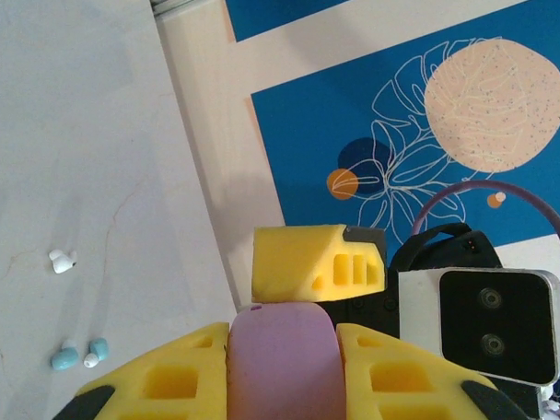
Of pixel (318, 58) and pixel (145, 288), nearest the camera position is pixel (145, 288).
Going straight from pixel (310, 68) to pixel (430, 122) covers twenty-six centimetres.
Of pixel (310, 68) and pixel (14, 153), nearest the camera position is pixel (14, 153).
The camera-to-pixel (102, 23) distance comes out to fifty-two centimetres.
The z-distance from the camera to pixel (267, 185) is seventy-five centimetres.
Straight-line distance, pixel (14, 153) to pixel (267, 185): forty-eight centimetres.
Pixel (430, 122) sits sixty-eight centimetres from the camera.
